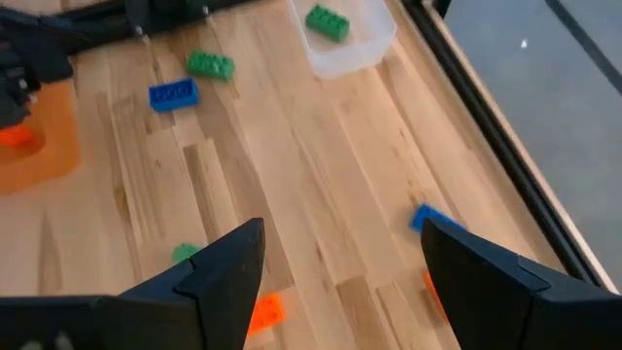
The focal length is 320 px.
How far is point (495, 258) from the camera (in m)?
0.073
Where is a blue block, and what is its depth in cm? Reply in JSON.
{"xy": [176, 95], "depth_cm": 45.7}
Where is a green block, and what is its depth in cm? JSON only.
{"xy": [206, 64], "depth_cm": 47.2}
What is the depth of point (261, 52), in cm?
50.1
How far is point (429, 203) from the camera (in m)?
0.425
